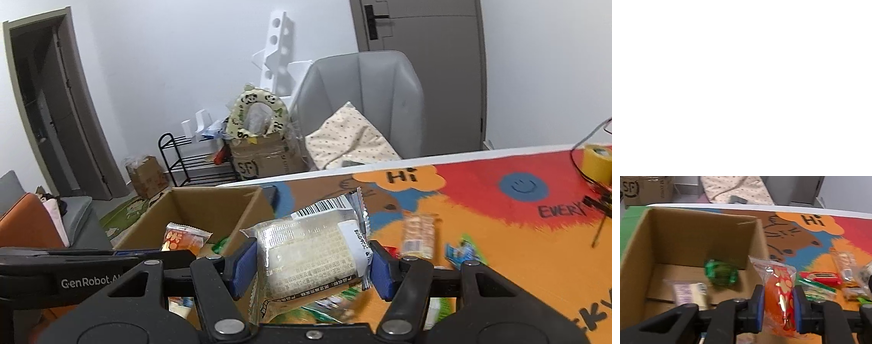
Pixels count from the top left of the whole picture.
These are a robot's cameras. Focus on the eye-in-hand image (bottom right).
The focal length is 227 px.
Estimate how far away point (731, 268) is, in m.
0.298
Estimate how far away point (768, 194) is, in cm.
100.6
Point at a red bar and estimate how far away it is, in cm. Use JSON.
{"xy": [819, 276], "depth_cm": 35.2}
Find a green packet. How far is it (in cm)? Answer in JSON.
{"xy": [721, 273], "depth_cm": 28.6}
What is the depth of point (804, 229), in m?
0.493
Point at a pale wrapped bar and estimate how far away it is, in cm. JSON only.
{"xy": [690, 293], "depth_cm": 24.5}
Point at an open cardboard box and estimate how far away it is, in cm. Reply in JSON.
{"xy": [697, 228], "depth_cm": 28.6}
